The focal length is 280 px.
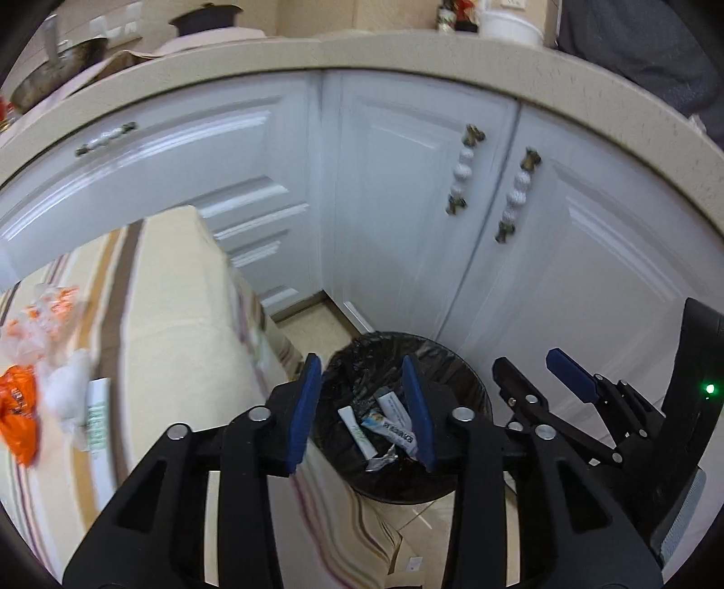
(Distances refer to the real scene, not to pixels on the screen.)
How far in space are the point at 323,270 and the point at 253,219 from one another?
11.40 inches

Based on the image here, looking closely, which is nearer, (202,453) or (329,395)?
(202,453)

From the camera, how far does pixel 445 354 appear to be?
17.64 inches

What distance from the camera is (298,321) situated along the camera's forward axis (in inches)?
35.58

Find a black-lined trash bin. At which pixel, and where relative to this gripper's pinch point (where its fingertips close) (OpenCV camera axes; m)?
(470, 385), offset (0.176, 0.117, 0.286)

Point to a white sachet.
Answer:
(97, 416)

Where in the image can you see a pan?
(54,75)

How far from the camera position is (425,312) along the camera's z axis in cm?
50.5

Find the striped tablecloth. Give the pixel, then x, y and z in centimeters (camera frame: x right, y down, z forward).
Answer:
(180, 326), at (-13.2, 2.4, 17.1)

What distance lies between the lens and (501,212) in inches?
11.92

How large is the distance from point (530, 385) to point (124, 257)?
0.377 metres

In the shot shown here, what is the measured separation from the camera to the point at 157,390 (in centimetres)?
13.3

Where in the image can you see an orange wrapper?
(17, 415)

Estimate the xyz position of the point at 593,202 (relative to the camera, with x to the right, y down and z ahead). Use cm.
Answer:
(23.5, -9.2, 20.1)

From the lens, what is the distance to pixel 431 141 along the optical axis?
0.334 m

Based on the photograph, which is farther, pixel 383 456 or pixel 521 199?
pixel 383 456

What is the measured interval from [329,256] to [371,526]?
2.061 feet

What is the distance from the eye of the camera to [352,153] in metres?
0.486

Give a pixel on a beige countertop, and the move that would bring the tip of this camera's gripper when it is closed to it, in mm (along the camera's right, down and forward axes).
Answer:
(362, 52), offset (-1, -405, 181)

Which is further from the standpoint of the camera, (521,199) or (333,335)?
(333,335)

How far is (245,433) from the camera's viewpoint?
66 millimetres

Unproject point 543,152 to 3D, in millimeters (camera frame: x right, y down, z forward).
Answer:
(193, -150, 225)

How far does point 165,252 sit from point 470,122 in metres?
0.369
